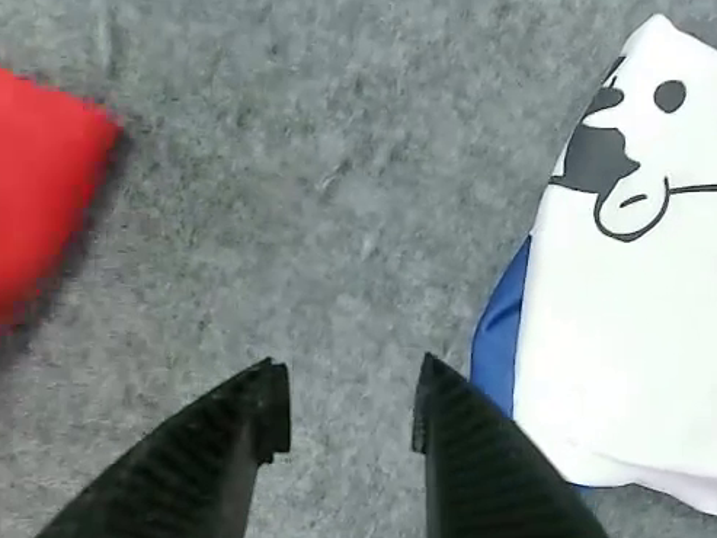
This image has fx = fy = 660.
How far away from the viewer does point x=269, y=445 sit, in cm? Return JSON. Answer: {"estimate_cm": 12.6}
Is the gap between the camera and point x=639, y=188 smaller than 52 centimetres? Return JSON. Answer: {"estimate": true}
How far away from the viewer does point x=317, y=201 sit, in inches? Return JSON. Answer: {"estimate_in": 9.8}
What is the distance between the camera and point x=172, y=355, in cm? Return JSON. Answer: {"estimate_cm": 25.0}
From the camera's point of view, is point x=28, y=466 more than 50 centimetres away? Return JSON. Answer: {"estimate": false}
